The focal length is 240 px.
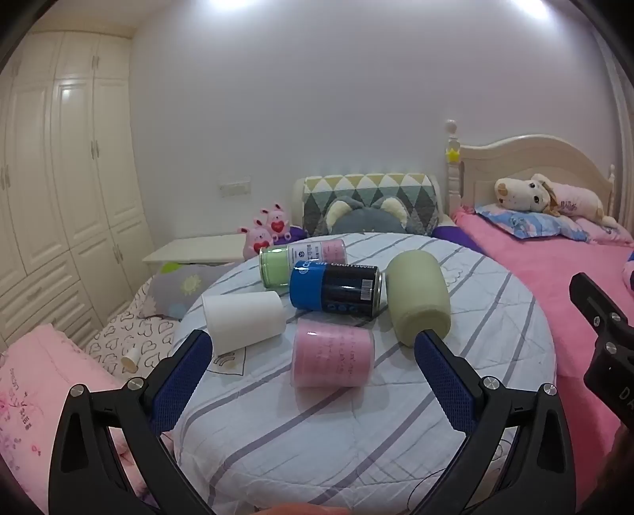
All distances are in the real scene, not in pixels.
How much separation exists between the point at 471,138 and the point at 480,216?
442 millimetres

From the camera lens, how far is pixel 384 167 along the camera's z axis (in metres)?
1.202

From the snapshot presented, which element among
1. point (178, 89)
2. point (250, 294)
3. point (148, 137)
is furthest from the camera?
point (148, 137)

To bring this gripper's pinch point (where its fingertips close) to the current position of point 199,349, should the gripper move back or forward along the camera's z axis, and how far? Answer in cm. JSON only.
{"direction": "back", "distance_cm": 3.8}

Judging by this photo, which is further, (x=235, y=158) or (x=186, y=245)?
(x=186, y=245)

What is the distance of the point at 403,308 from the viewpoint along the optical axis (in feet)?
0.761

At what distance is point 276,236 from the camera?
103.3 cm

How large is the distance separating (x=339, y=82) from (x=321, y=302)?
125.1cm

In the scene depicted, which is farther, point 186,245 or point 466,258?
point 186,245

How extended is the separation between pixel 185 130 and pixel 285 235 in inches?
43.72

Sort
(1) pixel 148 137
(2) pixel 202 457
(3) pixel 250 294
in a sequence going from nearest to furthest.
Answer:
(2) pixel 202 457
(3) pixel 250 294
(1) pixel 148 137

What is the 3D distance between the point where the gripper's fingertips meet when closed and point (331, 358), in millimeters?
68

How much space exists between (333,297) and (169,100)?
6.034 feet

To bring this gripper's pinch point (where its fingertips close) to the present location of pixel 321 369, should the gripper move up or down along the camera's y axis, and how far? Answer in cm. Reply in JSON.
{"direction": "down", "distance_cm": 5.0}

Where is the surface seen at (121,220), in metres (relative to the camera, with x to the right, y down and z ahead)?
(-1.469, -0.312, 1.447)

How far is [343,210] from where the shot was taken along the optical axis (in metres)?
1.057

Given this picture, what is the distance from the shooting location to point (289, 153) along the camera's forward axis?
128.4cm

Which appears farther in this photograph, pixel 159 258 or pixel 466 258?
pixel 159 258

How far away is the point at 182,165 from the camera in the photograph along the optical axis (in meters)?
1.446

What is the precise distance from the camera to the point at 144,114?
1.313 metres

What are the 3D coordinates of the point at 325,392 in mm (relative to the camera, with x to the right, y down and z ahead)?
(13, 121, 201)

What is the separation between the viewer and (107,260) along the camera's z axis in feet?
4.374

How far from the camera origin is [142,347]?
0.849 m

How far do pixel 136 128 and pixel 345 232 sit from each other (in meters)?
1.856

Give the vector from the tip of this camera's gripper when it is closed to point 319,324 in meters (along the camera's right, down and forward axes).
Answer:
(0.007, 0.023, 0.084)

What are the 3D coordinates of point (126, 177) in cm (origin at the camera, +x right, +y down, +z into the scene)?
(-148.3, -66.3, 145.9)

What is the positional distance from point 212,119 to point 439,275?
1561 millimetres
